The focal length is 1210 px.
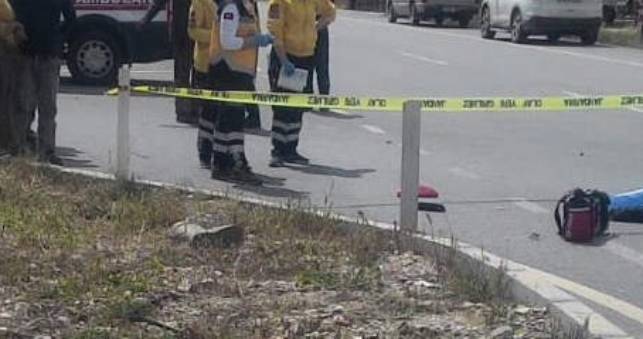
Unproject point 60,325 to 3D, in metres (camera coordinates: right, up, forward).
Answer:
(-1.10, -0.66, 5.21)

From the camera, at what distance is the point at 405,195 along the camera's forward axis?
7202 mm

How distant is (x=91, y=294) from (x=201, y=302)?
0.50 metres

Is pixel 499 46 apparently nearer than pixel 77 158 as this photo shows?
No

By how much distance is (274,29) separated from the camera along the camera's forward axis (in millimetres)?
10016

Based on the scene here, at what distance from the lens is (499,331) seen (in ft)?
17.1

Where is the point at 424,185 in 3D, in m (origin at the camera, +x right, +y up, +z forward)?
(0.81, -0.12, 9.59)

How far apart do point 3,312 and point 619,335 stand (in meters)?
2.66

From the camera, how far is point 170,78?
17.9 m

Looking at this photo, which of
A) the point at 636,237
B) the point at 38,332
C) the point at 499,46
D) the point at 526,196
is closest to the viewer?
the point at 38,332

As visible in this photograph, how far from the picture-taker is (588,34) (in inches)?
1123

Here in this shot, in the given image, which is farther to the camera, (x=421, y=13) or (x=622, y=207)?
(x=421, y=13)

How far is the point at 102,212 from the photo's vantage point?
24.1ft

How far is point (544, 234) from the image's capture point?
25.5 ft

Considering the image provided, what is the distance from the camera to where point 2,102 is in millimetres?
9345

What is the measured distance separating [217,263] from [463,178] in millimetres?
4093

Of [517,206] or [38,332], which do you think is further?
[517,206]

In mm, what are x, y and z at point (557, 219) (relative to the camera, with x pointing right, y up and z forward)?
(1515, -320, 7752)

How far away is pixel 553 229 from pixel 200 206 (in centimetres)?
230

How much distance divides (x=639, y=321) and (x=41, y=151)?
5310 mm

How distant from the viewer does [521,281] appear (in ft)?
20.0

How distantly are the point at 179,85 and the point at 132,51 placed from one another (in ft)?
10.5

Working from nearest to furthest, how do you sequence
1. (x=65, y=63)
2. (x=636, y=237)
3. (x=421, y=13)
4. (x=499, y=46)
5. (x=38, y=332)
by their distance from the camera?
(x=38, y=332) < (x=636, y=237) < (x=65, y=63) < (x=499, y=46) < (x=421, y=13)
